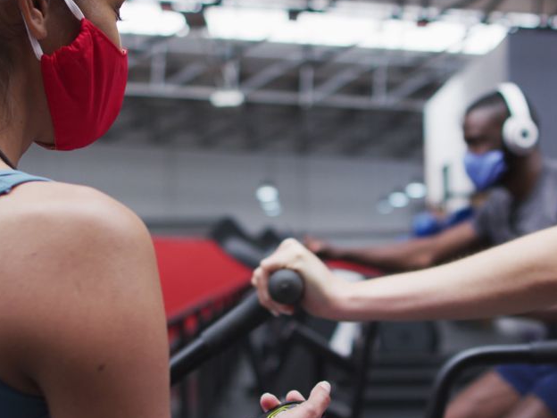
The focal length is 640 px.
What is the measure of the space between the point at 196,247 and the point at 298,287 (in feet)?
24.3

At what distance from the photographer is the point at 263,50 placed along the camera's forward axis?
1260 centimetres

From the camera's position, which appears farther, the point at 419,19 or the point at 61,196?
the point at 419,19

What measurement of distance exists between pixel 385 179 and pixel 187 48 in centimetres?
837

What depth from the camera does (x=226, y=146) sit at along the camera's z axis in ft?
64.8

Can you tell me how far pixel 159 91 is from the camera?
43.6ft

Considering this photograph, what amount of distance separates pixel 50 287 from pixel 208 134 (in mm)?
18346

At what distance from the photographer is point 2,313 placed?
530 mm

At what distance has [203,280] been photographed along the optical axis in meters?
8.24

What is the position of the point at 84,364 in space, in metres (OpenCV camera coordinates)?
(-0.16, 0.13, 0.53)

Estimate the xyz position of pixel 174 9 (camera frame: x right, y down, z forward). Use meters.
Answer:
(-1.25, -2.41, 7.90)

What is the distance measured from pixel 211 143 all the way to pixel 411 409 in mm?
15405

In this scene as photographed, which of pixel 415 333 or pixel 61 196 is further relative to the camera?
pixel 415 333

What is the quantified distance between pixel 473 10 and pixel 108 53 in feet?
31.7

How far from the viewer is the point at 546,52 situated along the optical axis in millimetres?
6054

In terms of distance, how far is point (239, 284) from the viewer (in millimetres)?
6468

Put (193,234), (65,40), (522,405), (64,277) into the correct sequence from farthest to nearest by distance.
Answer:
1. (193,234)
2. (522,405)
3. (65,40)
4. (64,277)

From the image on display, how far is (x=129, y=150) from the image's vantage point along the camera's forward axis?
18066mm

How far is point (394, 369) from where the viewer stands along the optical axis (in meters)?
5.40

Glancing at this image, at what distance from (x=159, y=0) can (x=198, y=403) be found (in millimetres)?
6074

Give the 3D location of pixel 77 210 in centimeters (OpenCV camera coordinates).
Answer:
(-17, 0, 55)

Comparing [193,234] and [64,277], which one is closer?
[64,277]

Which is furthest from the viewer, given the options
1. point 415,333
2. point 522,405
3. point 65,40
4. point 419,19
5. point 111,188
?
point 111,188
